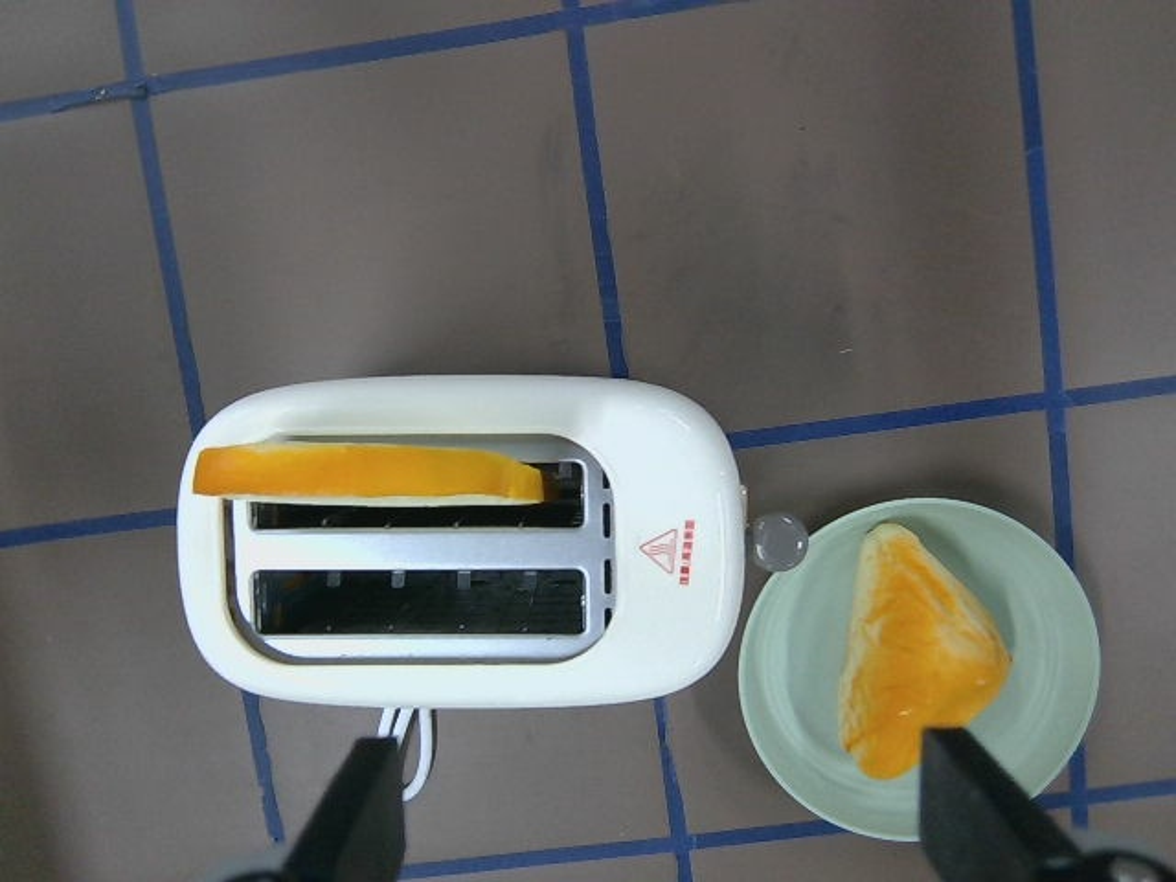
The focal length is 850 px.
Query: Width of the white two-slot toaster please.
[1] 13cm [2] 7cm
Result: [1]
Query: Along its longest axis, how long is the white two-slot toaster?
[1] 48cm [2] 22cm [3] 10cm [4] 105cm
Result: [2]
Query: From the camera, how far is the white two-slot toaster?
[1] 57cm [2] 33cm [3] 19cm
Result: [2]
